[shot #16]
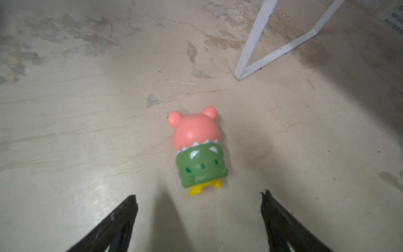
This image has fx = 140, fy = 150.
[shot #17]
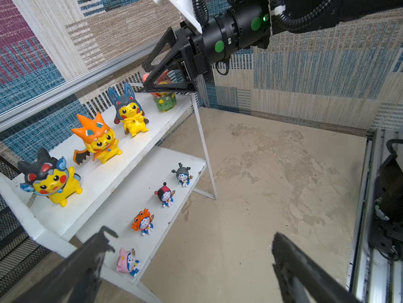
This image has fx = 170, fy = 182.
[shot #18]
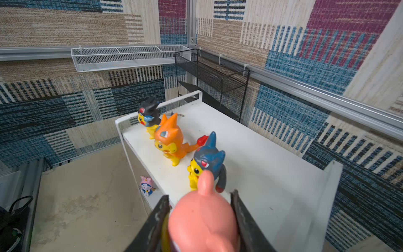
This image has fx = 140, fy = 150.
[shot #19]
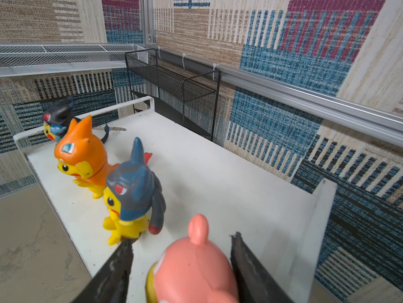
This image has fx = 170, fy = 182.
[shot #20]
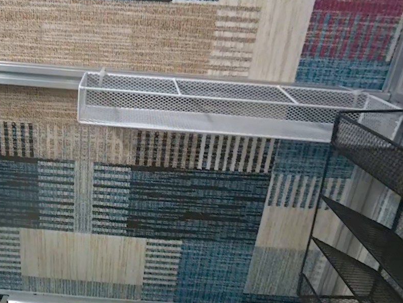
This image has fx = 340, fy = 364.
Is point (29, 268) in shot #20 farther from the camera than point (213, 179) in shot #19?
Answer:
Yes.
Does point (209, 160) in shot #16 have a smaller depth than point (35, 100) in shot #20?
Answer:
Yes.
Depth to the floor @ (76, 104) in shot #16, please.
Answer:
6.0 in.
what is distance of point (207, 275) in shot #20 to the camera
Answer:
28.4 in.
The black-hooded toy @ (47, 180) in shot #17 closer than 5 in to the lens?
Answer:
No.
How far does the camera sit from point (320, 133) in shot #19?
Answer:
15.3 in.
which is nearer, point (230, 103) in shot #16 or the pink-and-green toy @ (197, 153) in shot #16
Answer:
The pink-and-green toy @ (197, 153) in shot #16.
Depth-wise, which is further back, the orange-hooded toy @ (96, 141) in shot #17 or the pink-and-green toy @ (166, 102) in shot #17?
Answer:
The pink-and-green toy.
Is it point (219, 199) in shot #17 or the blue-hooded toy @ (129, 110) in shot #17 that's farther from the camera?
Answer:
Point (219, 199) in shot #17.
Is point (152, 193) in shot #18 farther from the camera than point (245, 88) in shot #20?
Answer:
No.
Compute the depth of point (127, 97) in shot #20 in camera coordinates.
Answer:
19.4 in.
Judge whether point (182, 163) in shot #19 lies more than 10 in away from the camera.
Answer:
No.
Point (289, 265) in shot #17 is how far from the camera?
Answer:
3.3 in.
